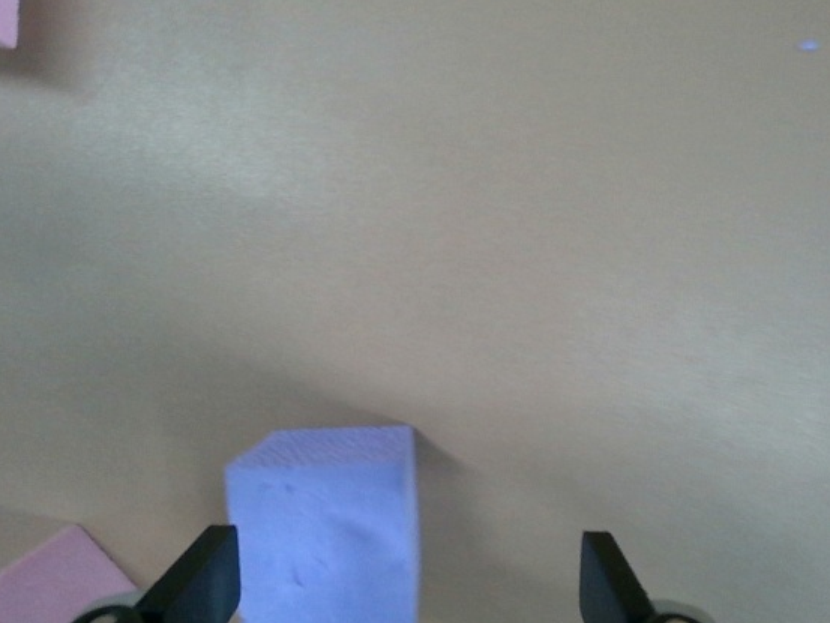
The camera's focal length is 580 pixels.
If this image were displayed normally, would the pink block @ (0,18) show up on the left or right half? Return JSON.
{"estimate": "left"}

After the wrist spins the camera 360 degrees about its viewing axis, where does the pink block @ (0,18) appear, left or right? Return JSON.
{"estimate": "left"}

